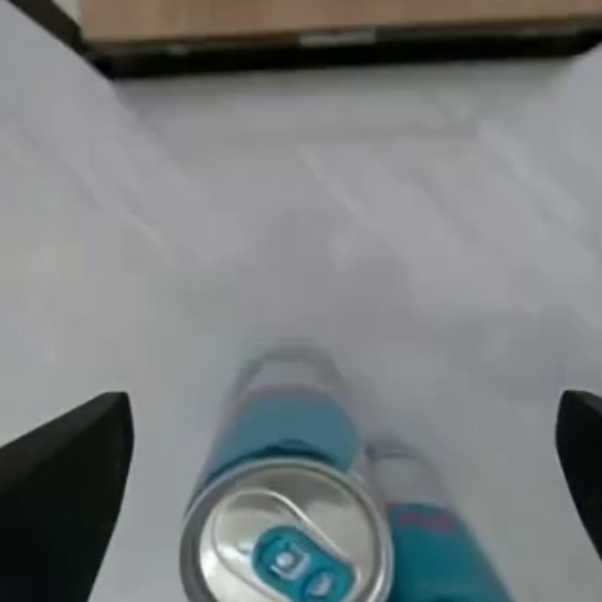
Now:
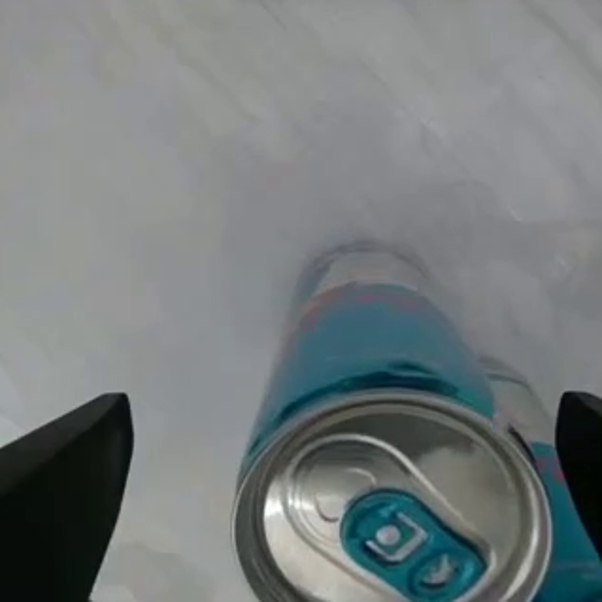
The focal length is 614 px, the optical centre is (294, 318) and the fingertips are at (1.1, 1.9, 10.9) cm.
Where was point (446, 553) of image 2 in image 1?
[325, 571]
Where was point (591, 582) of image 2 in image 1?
[439, 594]
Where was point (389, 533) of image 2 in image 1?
[285, 558]
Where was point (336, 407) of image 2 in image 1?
[248, 469]
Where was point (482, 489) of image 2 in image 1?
[347, 525]
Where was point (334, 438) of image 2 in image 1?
[247, 492]
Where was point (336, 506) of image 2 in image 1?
[248, 542]
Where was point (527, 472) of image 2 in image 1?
[376, 512]
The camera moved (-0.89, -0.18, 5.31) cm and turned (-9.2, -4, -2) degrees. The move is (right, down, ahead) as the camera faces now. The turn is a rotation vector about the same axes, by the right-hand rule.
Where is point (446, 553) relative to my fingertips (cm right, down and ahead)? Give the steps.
Match in image 1: (325, 571)
Lens distortion: small
Without the rotation = (325, 571) rotated by (9.2, 4, 2) degrees = (359, 465)
Shift in y = 465 - 553 = -88 px
Pixels from centre = 465 - 318 = 147 px
Depth = (focal length * move down - pixels from centre * move ahead) / shift = (614 * (-0.18) - 147 * 5.31) / (-88) = (-110.52 - 780.57) / (-88) = -891.09 / (-88) = 10.1 cm
Right of the camera = (x - centre x) * depth / focal length = (446 - 294) * 10.1 / 614 = 2.5 cm
Down from the camera = (y - centre y) * depth / focal length = (553 - 318) * 10.1 / 614 = 3.9 cm
From the fingertips = (right, down, depth) - fingertips = (2.5, 3.9, 10.1) - (1.1, 1.9, 10.9) = (1.4, 2.0, -0.8) cm
If I closed now, would that point be between the fingertips? maybe
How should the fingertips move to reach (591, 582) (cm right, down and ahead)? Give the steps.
Match in image 1: (439, 594)
Lens distortion: small
Without the rotation = (439, 594) rotated by (9.2, 4, 2) degrees = (468, 492)
Shift in x = 468 - 591 = -123 px
Pixels from centre = 468 - 294 = 174 px
Depth = (focal length * move right - pixels from centre * move ahead) / shift = (614 * (-0.89) - 174 * 5.31) / (-123) = (-546.46 - 923.94) / (-123) = -1470.4 / (-123) = 12.0 cm
Right of the camera = (x - centre x) * depth / focal length = (591 - 294) * 12.0 / 614 = 5.8 cm
Down from the camera = (y - centre y) * depth / focal length = (582 - 318) * 12.0 / 614 = 5.2 cm
From the fingertips = (right, down, depth) - fingertips = (5.8, 5.2, 12.0) - (1.1, 1.9, 10.9) = (4.7, 3.3, 1.1) cm
If I closed now, would that point be between the fingertips? no
